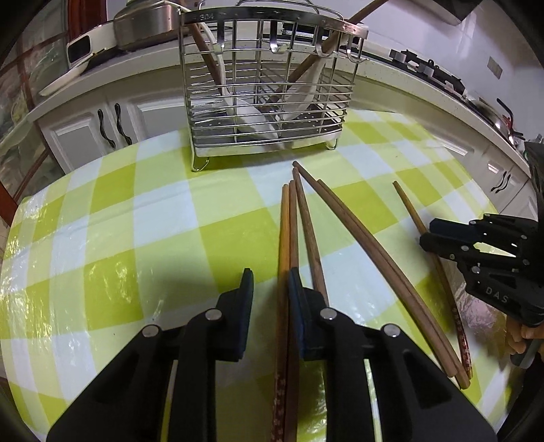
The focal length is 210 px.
Give me the range from the camera to pixel x=263, y=256. Give it in cm.
Answer:
It's about 14.7 centimeters away.
Where along the depth axis is pixel x=320, y=211, counting from the camera (cm)?
Answer:
Roughly 17.3 centimeters from the viewpoint.
If I'm looking through this camera, how far away is pixel x=297, y=302 (cm)?
Answer:
Its depth is about 8.6 centimeters.
